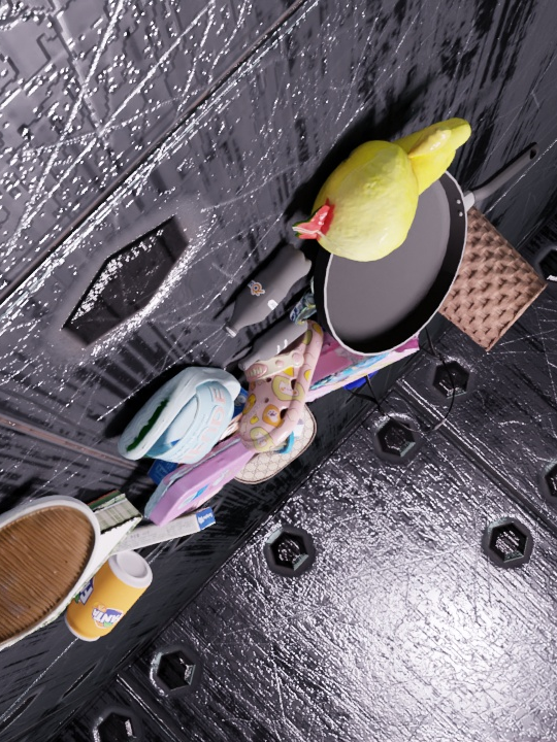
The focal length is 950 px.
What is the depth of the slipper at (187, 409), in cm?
103.6
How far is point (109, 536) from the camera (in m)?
1.114
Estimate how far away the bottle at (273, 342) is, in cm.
116.2
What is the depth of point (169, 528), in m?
1.307
